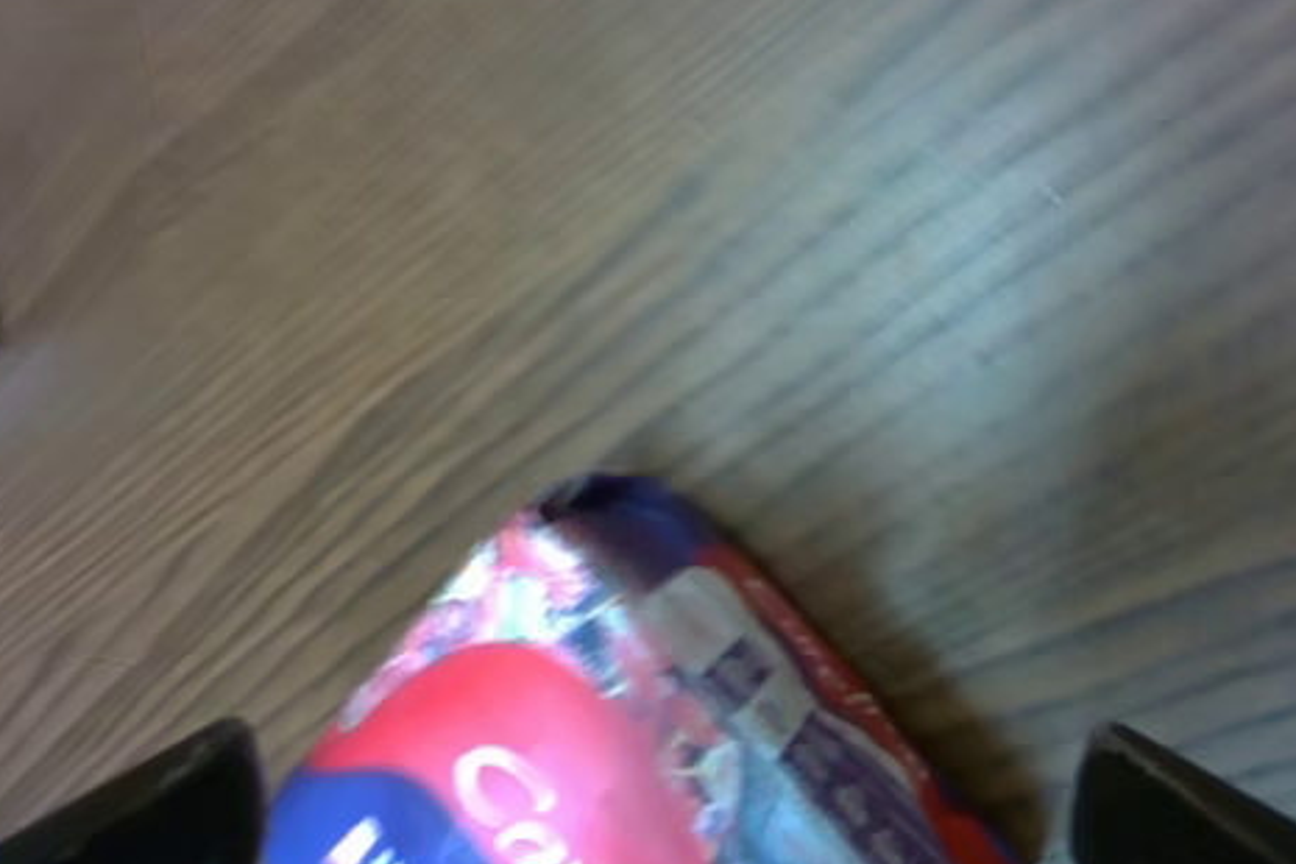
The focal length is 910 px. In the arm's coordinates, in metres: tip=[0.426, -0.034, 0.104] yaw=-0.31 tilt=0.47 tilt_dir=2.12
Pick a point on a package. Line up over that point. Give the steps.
Package: pixel (611, 767)
Spot straight below the gripper: (848, 540)
Error right in the image ≈ -0.030 m
Error up in the image ≈ -0.031 m
Image right, in the arm's axes = (cos(yaw), sin(yaw)) = (cos(-0.31), sin(-0.31)) = (0.952, -0.305)
Image up, in the arm's axes = (-sin(yaw), cos(yaw)) = (0.305, 0.952)
Move = error right × image right + error up × image up = -0.030 × (0.952, -0.305) + (-0.031) × (0.305, 0.952) = (-0.038, -0.020) m
New position = tip + move = (0.426, -0.034) + (-0.038, -0.020) = (0.388, -0.054) m
Length of the move = √((-0.038)² + (-0.020)²) = 0.043 m
Lined up to begin with (within 0.02 m)? 0.043 ≥ 0.02, so no
